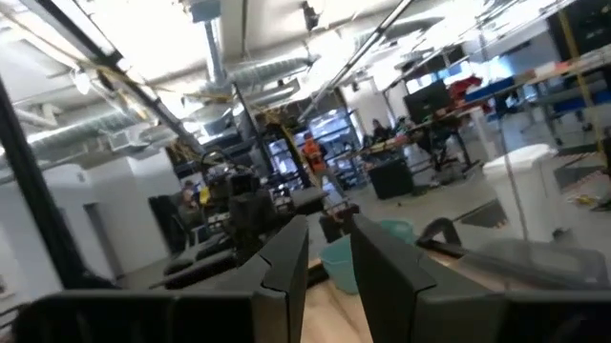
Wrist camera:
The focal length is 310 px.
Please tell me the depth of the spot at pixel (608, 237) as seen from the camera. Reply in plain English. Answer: 1.8 m from the camera.
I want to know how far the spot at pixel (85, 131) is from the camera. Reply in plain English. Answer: Close to 4.7 m.
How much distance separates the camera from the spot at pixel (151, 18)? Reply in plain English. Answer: Roughly 3.1 m.
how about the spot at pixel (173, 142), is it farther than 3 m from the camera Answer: Yes.
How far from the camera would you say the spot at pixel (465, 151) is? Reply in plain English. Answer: Estimated at 4.6 m.
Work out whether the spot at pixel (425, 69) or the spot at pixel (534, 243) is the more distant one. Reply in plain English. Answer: The spot at pixel (425, 69) is the more distant one.
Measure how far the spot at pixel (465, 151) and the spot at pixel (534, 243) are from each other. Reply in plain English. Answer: Looks like 4.7 m.
